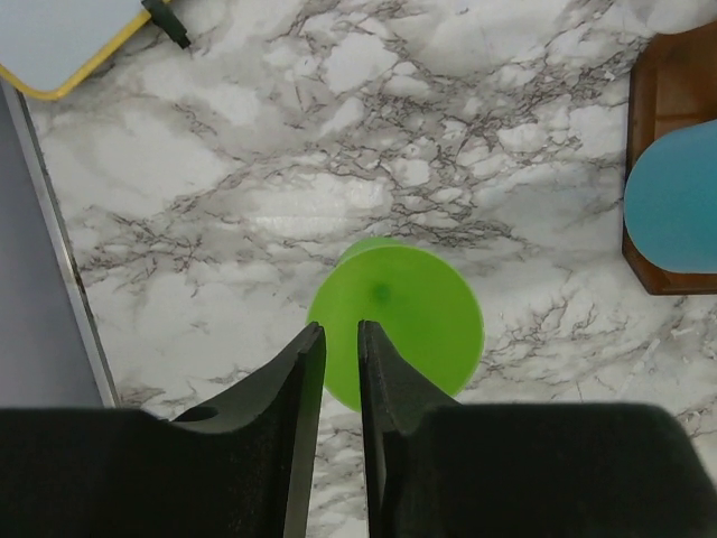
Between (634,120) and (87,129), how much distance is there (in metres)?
0.438

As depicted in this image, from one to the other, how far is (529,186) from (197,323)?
29.9 cm

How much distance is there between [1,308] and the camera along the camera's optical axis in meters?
0.327

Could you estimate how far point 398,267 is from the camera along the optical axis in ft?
0.667

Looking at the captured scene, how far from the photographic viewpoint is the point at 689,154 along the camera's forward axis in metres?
0.230

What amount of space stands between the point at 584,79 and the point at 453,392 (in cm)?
28.9

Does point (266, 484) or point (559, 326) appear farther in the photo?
point (559, 326)

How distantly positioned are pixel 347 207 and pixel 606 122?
0.221m

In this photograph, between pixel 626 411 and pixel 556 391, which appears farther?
pixel 556 391

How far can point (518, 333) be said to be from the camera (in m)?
0.373

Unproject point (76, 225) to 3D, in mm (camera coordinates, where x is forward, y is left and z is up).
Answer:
(360, 236, 41)

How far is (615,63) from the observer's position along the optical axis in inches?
13.65

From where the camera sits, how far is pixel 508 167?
0.356m

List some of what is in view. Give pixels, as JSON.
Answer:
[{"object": "blue glass", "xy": [672, 196]}, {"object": "green glass", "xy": [392, 325]}]

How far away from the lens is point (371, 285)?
8.11 inches

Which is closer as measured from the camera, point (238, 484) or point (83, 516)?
point (83, 516)

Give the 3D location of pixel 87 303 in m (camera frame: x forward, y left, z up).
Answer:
(0.369, 0.233, -0.024)

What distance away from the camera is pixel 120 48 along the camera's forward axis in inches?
13.47
